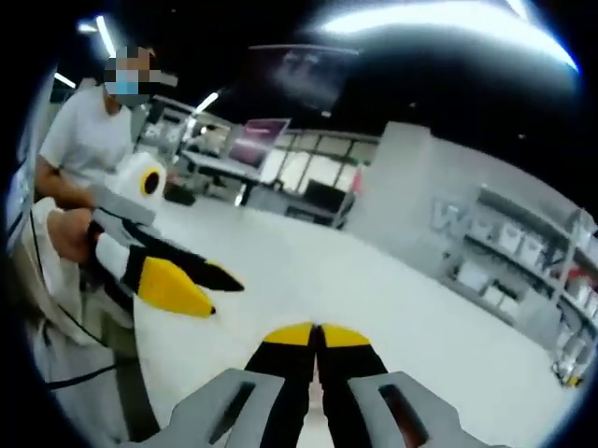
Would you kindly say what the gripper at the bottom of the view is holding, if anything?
The gripper does not appear to be holding anything, as its tips are closed together.
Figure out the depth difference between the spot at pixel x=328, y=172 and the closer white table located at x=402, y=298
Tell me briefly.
3.79 m farther.
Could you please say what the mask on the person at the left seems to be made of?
It seems to be made of a thin, light blue fabric, like a disposable mask.
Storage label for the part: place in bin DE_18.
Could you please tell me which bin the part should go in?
Bin DE_18
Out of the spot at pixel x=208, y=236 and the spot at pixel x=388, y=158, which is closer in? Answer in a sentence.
The spot at pixel x=208, y=236 sits closer.
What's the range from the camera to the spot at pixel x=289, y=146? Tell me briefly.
5.07 m, roughly.
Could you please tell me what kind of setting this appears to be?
An indoor lab or workshop
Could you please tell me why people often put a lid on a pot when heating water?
A lid keeps heat and steam in, so the water boils faster.
